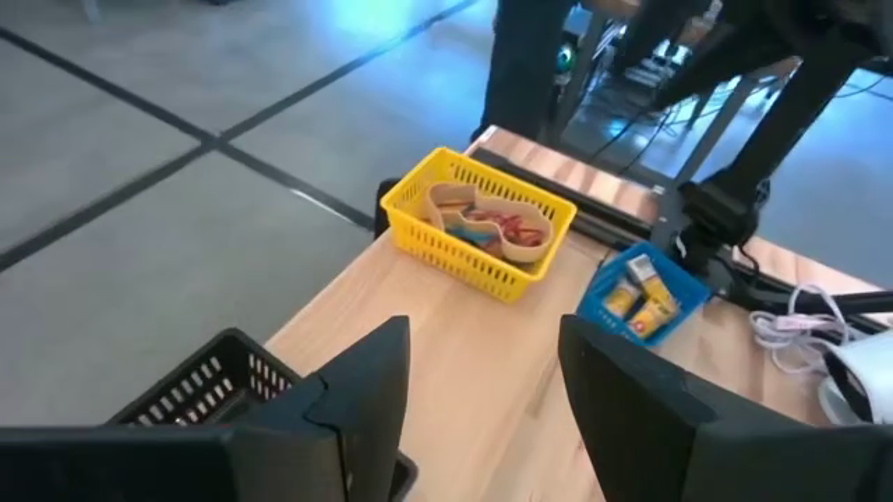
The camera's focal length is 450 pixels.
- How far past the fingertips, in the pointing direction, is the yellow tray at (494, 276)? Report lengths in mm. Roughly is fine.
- 263 mm
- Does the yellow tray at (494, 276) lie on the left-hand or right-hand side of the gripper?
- right
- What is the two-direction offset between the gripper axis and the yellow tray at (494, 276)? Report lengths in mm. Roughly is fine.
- right: 28 mm, then down: 95 mm
